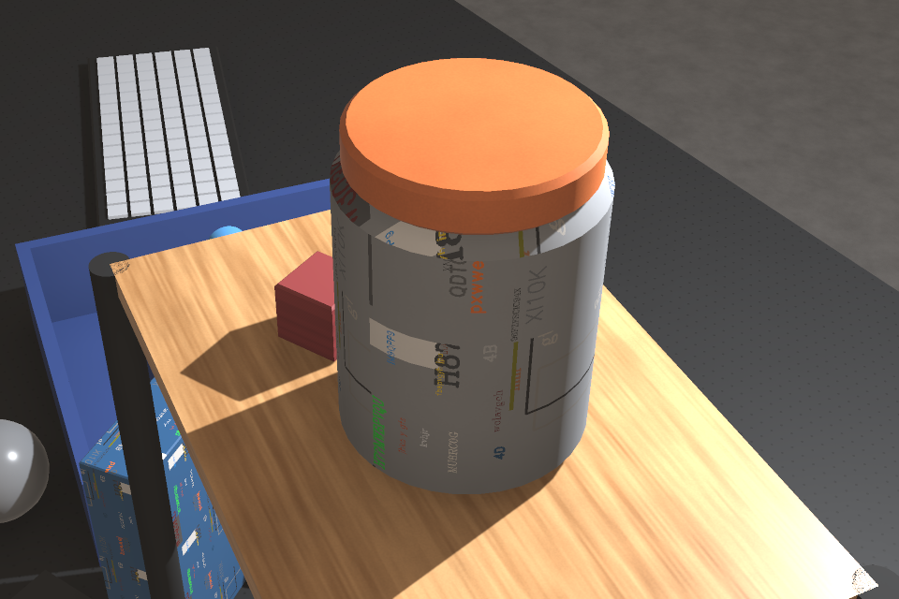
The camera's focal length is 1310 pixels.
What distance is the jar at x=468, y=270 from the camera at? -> Approx. 14.6in
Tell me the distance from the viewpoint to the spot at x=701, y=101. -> Approx. 114.1in
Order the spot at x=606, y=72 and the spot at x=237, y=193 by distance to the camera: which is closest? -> The spot at x=237, y=193
